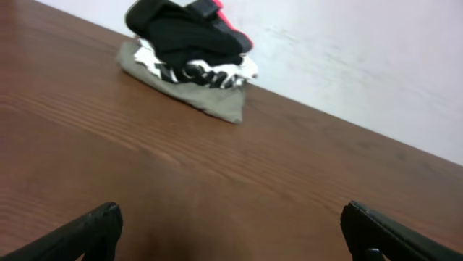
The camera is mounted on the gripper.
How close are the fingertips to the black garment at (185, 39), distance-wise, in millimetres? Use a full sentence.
The black garment at (185, 39) lies roughly 384mm from the fingertips.
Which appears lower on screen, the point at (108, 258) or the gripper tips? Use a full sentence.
In the picture, the point at (108, 258) appears lower than the gripper tips.
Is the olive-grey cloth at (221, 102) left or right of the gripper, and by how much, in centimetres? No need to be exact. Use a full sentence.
Measured left/right from the fingertips, the olive-grey cloth at (221, 102) sits 2cm to the left.
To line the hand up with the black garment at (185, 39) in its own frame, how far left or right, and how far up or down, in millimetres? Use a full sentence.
The sideways and vertical offset from the gripper's axis to the black garment at (185, 39) is 84mm to the left and 34mm up.
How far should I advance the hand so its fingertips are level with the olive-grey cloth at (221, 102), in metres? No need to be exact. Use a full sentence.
Along the gripper's pointing direction, the olive-grey cloth at (221, 102) lies ahead of the fingertips by 0.36m.
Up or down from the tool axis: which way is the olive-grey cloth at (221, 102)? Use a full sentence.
In the tool frame, the vertical direction toward the olive-grey cloth at (221, 102) is down.
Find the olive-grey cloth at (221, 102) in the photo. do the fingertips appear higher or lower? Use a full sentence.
In the photo, the fingertips appear lower than the olive-grey cloth at (221, 102).
